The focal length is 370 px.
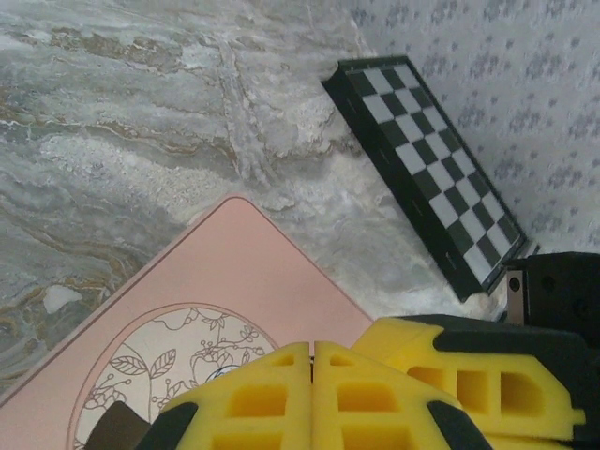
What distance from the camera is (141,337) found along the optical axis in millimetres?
189

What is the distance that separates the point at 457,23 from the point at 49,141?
62.7 centimetres

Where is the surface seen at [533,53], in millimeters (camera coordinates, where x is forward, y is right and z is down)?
(563, 355, -266)

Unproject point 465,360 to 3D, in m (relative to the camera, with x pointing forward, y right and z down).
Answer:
(0.095, 0.042, 0.035)

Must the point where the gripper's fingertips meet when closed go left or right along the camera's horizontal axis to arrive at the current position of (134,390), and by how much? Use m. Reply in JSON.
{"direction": "left", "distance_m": 0.084}

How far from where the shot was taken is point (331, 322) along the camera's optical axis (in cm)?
25.5

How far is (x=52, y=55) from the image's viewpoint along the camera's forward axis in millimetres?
317

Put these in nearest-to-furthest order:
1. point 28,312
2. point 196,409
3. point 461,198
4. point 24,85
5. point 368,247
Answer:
point 196,409
point 28,312
point 24,85
point 368,247
point 461,198

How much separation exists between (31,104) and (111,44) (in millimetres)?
106

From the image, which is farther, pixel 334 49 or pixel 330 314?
pixel 334 49

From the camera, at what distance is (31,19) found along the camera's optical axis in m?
0.32

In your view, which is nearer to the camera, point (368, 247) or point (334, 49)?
point (368, 247)

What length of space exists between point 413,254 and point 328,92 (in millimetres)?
249

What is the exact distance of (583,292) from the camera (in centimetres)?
11.5

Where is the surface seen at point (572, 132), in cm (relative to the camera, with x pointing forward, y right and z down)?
(57.1, 42.1, -14.6)

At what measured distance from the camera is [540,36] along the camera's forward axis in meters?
0.55

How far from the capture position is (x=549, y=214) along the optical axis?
636 mm

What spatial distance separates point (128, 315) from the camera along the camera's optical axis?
0.19 meters

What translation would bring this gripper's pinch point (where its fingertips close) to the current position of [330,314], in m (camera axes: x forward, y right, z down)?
(0.165, 0.017, 0.027)

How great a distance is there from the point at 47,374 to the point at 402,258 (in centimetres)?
37.6

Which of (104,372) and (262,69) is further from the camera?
(262,69)

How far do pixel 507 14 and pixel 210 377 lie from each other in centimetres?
66.2

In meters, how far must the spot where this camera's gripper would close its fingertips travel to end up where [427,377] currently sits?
0.03

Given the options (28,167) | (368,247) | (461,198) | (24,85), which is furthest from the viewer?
(461,198)

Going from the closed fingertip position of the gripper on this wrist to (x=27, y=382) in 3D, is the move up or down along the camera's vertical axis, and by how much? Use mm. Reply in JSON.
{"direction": "down", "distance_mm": 34}

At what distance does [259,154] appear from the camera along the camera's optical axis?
39.7 cm

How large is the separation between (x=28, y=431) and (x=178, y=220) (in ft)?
0.62
